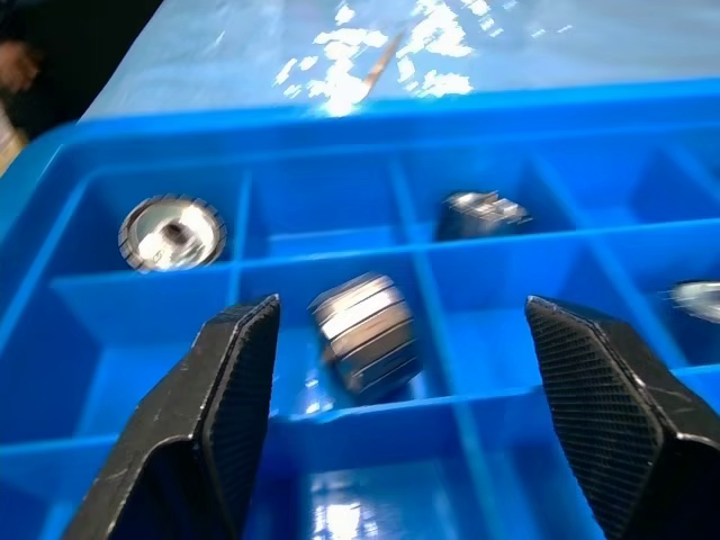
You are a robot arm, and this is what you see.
Is the roller located at (362, 332) nearer the camera than the spot at pixel (262, 401) is? (Y/N)
Answer:
N
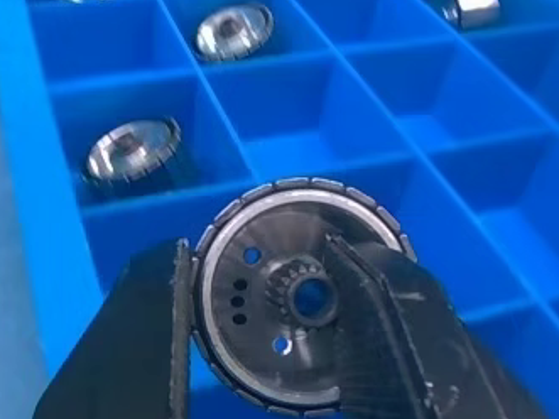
Is the small shiny silver metal roller located at (301, 320) nearer the camera than the spot at pixel (483, 181) is? (Y/N)
Answer:
Y
